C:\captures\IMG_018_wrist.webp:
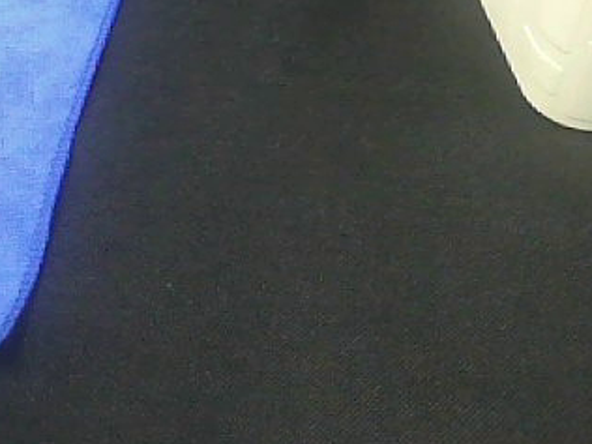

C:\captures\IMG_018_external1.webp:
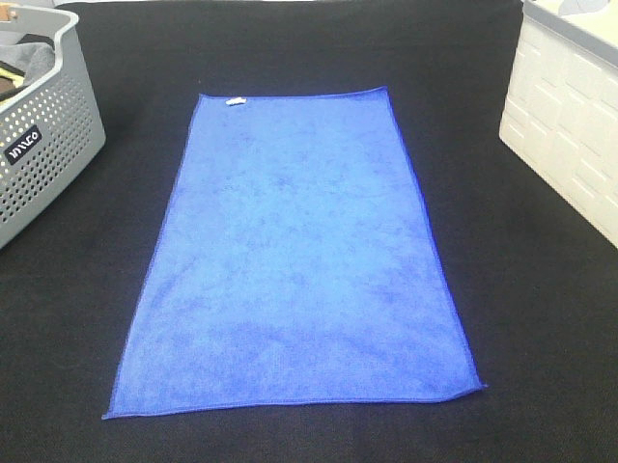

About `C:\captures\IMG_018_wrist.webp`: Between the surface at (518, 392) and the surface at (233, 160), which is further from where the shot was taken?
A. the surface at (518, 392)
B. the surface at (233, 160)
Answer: B. the surface at (233, 160)
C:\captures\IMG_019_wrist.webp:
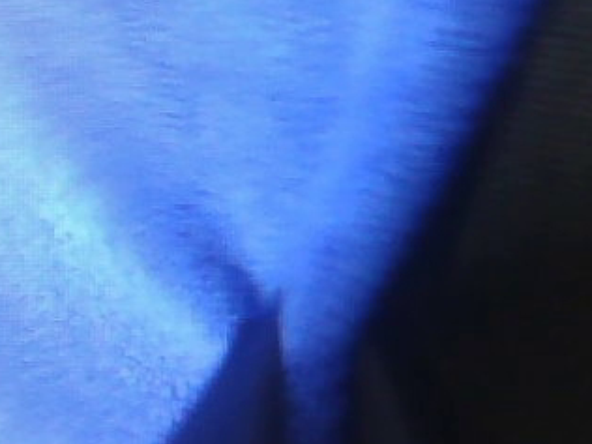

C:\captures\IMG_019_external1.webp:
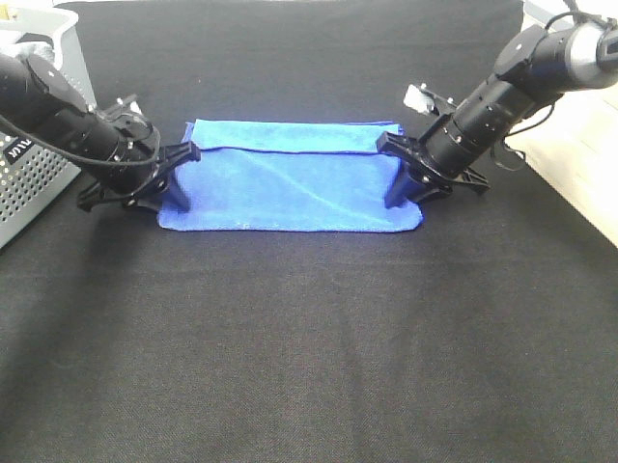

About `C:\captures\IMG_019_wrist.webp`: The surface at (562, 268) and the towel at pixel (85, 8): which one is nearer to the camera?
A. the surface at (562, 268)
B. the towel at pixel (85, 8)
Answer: A. the surface at (562, 268)
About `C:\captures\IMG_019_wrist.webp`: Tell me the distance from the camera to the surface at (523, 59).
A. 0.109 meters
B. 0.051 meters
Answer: A. 0.109 meters
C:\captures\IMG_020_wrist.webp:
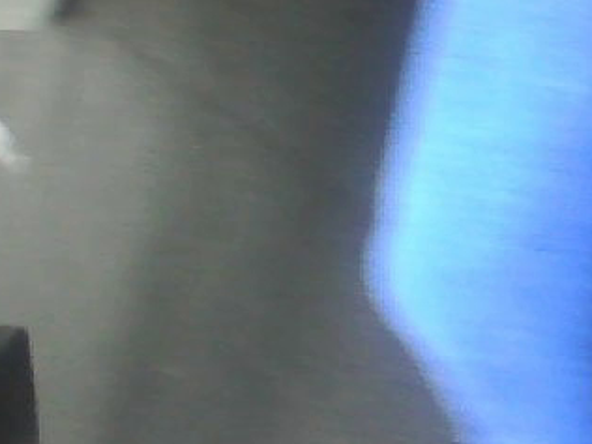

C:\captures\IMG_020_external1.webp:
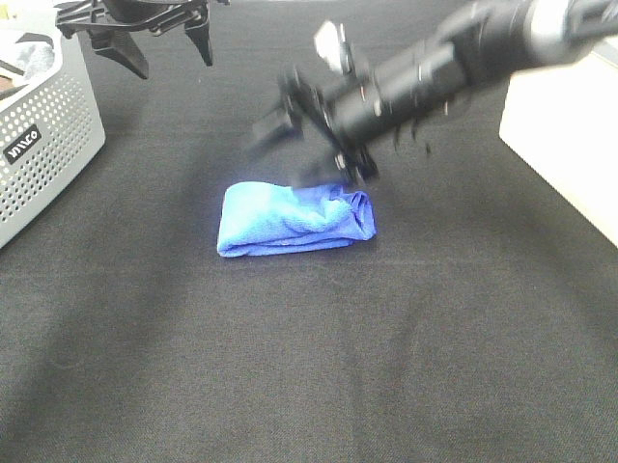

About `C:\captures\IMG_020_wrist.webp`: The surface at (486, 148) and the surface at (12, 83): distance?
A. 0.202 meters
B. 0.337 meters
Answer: B. 0.337 meters
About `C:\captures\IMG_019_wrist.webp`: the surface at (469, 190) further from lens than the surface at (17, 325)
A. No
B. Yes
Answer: A. No
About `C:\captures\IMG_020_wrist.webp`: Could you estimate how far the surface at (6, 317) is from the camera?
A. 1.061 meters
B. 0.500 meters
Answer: B. 0.500 meters
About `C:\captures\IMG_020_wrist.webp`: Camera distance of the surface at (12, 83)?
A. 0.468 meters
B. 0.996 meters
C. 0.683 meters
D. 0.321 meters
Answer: A. 0.468 meters
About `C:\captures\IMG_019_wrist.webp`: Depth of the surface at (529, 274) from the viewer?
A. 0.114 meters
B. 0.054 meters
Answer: A. 0.114 meters
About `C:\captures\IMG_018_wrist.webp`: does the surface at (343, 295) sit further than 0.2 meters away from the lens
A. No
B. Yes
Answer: B. Yes
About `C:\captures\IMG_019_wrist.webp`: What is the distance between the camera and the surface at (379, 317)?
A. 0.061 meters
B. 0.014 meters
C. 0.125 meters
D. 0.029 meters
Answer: C. 0.125 meters
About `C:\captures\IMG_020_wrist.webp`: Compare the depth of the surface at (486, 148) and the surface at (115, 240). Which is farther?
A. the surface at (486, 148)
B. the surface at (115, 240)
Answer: B. the surface at (115, 240)
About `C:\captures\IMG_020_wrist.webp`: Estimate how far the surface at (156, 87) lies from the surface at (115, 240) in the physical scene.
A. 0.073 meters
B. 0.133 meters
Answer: A. 0.073 meters
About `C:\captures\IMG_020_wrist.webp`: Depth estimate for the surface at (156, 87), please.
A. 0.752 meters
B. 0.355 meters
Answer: B. 0.355 meters
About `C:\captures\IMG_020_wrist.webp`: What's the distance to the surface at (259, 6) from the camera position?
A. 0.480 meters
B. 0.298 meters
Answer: B. 0.298 meters
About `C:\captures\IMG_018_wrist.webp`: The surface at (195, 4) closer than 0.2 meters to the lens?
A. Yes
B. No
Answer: B. No
